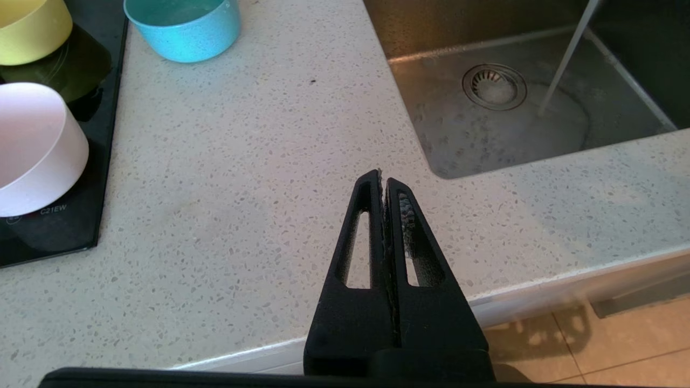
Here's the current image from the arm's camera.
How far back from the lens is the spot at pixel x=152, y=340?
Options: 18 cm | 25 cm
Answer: 25 cm
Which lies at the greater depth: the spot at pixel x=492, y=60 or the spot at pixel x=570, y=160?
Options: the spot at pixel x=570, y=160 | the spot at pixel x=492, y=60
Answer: the spot at pixel x=492, y=60
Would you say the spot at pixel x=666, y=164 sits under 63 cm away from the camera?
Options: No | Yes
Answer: Yes
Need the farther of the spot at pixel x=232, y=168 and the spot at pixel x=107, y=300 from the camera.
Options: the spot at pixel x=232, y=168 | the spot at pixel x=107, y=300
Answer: the spot at pixel x=232, y=168
